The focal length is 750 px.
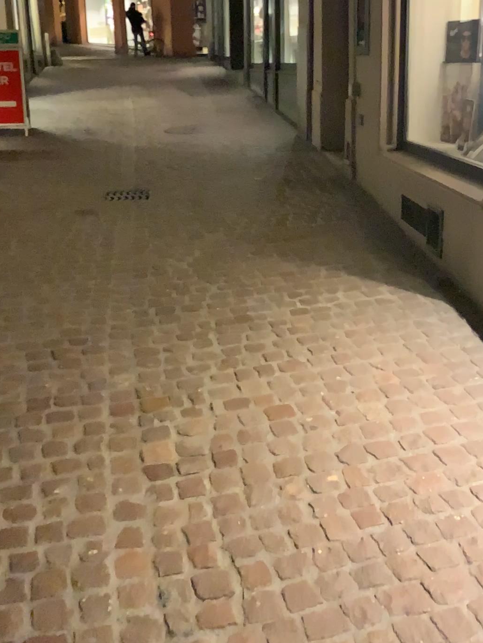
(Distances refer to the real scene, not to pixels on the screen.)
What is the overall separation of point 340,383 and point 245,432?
48 centimetres

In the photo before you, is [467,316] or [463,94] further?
[463,94]

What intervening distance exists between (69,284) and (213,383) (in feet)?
4.59

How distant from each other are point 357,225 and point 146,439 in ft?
8.69

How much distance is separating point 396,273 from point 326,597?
2.32 metres

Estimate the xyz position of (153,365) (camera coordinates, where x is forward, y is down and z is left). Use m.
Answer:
(3.09, 0.18, 0.36)

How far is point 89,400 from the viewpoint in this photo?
9.26 ft

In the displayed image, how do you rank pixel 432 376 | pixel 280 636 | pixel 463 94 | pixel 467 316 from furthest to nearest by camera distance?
pixel 463 94
pixel 467 316
pixel 432 376
pixel 280 636

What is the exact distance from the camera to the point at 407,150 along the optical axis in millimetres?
4553

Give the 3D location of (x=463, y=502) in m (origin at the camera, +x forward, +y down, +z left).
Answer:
(2.18, 0.51, -0.63)

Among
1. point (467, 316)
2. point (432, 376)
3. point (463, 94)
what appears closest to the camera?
point (432, 376)

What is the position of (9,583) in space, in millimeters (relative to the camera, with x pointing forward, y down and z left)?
(1921, 668, 592)

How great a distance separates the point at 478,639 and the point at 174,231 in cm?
348

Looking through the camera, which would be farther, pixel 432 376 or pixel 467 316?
pixel 467 316

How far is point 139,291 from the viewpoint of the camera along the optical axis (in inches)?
153

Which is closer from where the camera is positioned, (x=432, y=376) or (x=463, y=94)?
(x=432, y=376)

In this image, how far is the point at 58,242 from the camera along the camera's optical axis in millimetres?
4663

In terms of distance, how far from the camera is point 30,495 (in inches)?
89.3

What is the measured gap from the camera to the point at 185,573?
1.98 metres

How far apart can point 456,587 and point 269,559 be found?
1.53 ft

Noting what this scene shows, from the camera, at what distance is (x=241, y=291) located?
3.82m

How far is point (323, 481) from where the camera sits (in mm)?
2317

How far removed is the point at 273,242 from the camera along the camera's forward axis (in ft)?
14.9
